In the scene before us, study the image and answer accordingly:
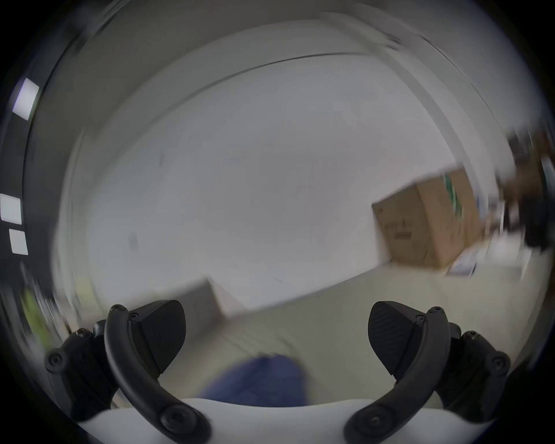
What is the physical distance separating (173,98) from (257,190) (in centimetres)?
222.4

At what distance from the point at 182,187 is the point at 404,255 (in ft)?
6.634

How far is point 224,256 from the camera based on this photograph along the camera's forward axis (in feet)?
4.435

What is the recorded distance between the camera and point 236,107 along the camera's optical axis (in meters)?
1.505

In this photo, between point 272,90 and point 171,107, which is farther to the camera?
point 171,107

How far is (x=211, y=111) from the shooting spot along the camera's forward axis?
5.102 ft

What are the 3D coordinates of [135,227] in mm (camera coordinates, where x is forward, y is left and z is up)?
(1563, 1796, -55)

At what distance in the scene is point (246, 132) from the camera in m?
1.444

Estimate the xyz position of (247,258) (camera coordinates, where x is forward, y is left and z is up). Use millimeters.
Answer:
(1320, 247, -296)

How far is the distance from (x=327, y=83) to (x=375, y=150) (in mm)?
995

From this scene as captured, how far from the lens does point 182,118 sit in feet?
5.336

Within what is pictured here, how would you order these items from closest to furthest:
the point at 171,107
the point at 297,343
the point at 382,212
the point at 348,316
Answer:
the point at 297,343, the point at 348,316, the point at 382,212, the point at 171,107

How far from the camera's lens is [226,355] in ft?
1.871

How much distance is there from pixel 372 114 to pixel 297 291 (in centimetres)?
186.0

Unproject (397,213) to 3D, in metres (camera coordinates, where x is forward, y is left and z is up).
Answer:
(0.855, -0.755, 0.056)

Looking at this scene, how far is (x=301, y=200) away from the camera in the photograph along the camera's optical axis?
130.3 cm

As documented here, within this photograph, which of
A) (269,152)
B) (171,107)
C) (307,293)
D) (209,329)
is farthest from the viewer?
(171,107)

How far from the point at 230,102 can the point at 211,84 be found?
2.236 ft

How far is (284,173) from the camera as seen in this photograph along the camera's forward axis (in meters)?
1.347

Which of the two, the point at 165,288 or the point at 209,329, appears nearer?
the point at 209,329

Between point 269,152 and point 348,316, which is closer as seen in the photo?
point 348,316

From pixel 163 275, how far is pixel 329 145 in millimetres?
2109

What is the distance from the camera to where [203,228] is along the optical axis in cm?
140.8
